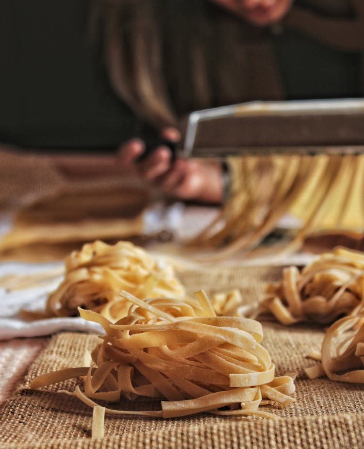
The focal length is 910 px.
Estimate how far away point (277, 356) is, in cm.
51.1
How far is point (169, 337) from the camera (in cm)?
47.4
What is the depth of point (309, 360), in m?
0.51
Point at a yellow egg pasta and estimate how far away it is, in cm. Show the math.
Position in the image: (178, 360)
Endpoints: (32, 380), (292, 378)
Span in pixels = sqrt((292 - 32)^2 + (380 - 378)^2) = 260 px
True span: about 13.5 cm
Distance from the camera = focal length * true span / span in pixels = 910 * 13.5 / 260 = 47.2 cm
